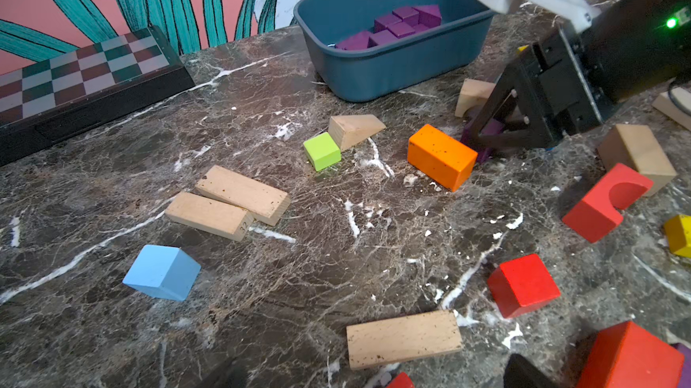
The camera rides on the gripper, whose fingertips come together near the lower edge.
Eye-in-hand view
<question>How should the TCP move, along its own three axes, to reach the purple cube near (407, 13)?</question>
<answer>right by 5.1 cm / up by 16.3 cm / forward by 41.6 cm</answer>
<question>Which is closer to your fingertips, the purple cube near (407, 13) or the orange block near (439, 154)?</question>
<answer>orange block</answer>
